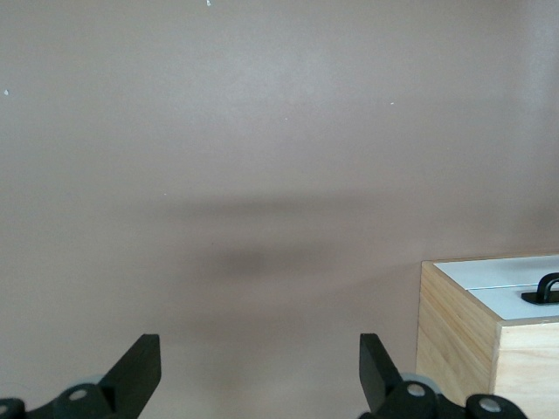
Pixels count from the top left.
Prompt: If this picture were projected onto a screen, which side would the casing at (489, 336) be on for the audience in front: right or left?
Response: Right.

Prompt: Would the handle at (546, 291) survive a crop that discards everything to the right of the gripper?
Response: No.

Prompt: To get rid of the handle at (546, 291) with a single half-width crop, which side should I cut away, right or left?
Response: Right.

